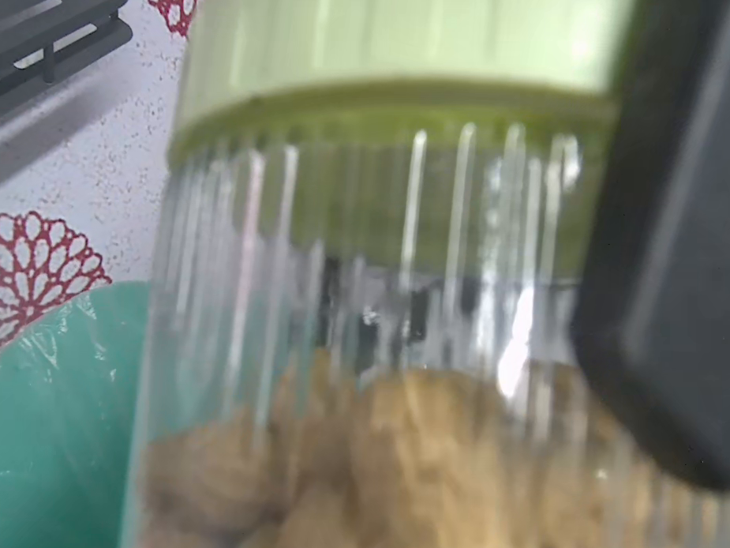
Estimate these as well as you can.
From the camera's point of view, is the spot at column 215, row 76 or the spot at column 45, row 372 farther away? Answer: the spot at column 45, row 372
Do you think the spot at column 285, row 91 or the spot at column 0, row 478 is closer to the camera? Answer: the spot at column 285, row 91
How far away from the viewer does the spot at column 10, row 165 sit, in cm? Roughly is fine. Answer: approximately 49 cm
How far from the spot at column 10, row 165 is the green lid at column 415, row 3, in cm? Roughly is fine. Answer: approximately 54 cm
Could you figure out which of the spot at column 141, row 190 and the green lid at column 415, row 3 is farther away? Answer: the spot at column 141, row 190
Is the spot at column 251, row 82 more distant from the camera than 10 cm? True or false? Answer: false
